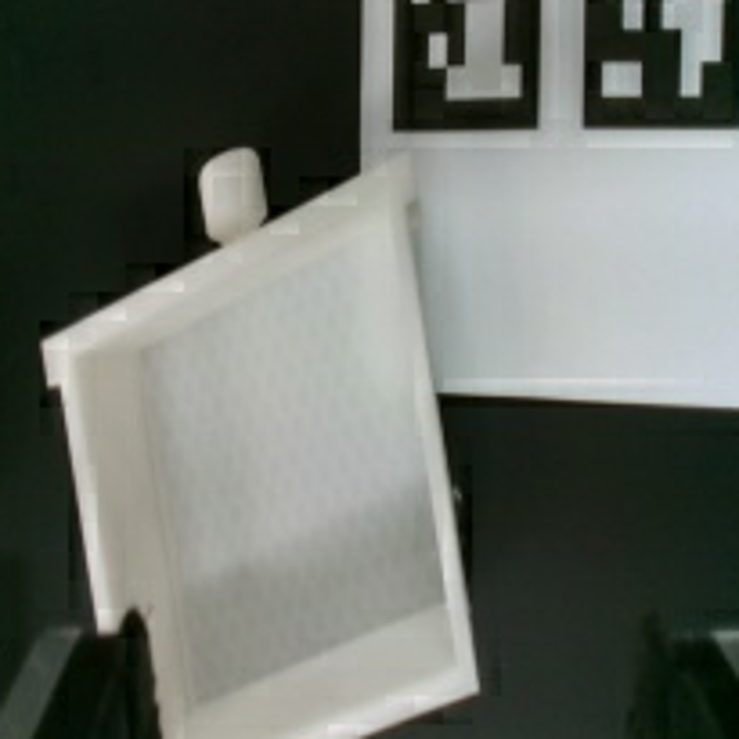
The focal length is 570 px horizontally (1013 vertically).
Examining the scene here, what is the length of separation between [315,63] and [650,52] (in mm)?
112

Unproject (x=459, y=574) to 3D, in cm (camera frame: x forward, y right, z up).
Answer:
(16.2, 2.6, -3.3)

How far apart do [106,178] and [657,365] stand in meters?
0.198

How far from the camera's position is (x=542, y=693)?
0.197 meters

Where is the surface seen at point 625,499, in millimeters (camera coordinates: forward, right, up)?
(193, 86, -25)

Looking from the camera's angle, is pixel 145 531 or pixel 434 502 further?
pixel 145 531

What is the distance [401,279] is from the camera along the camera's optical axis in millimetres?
162

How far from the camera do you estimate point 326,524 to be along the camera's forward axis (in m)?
0.201

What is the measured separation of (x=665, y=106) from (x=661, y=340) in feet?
0.142

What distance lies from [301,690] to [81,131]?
5.49 inches

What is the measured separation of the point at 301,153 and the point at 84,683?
0.146m

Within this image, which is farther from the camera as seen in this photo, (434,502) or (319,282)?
(319,282)

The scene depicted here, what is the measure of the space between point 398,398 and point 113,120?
0.391ft

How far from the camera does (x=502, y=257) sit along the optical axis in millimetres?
196

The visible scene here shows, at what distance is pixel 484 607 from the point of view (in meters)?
0.199

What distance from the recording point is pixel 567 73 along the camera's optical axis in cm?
19.2

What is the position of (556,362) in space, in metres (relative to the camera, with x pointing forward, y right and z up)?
(0.194, 0.064, 0.001)

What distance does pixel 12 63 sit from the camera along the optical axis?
21.2 centimetres

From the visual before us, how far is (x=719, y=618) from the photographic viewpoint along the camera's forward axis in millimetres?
191

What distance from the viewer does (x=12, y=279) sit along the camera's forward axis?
0.215 meters
